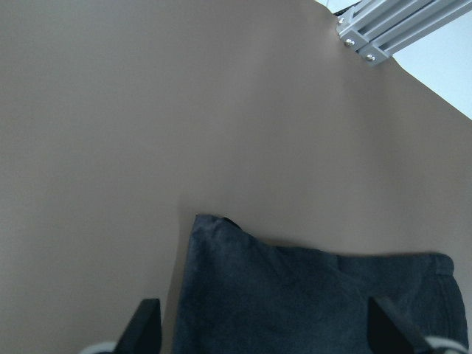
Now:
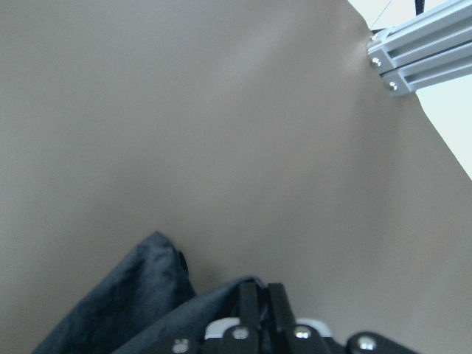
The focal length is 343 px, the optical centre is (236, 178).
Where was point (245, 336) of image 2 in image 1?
moved
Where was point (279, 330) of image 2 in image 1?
on the gripper
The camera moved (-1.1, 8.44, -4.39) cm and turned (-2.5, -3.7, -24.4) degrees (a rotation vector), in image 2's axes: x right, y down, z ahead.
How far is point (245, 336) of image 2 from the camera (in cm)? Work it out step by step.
In image 1: it moved, so can't triangulate
Estimated depth ~ 11.5 cm
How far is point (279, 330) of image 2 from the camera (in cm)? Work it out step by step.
In image 1: it moves with the camera, so can't triangulate
Estimated depth ~ 12.2 cm
